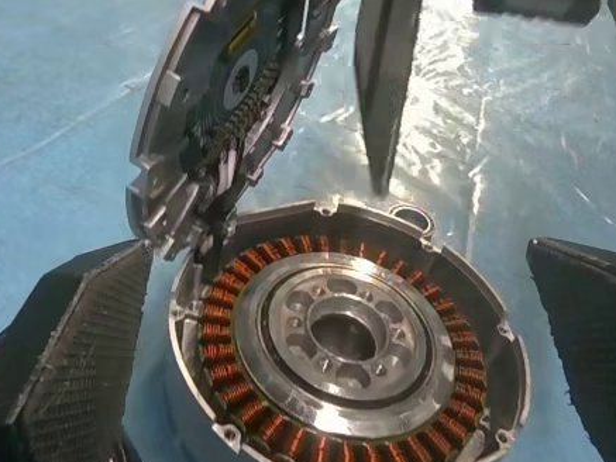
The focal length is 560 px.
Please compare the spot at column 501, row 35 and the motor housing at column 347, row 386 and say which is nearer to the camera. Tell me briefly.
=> The motor housing at column 347, row 386, it seems.
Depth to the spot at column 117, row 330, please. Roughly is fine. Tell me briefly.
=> 0.08 m from the camera.
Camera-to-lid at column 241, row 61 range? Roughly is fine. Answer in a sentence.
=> I'd say 0.13 m.
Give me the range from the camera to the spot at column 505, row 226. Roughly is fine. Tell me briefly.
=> Roughly 0.26 m from the viewpoint.
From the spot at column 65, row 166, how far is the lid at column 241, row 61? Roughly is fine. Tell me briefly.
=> Best guess: 0.12 m.
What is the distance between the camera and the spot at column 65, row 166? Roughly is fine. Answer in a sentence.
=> That's 0.21 m.
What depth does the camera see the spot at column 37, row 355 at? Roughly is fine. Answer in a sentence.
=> It's roughly 0.06 m from the lens.
